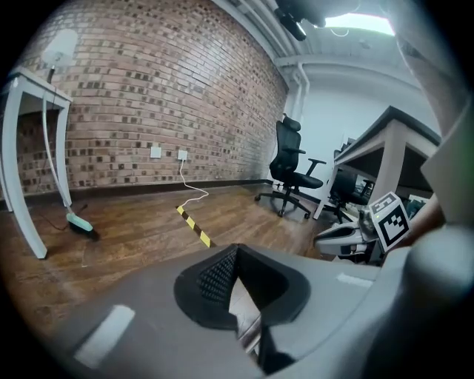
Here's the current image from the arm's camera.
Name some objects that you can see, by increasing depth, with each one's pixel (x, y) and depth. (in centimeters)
- white wall socket: [155, 152], 81.6 cm
- white wall socket: [182, 155], 100.9 cm
- black office chair: [283, 168], 118.1 cm

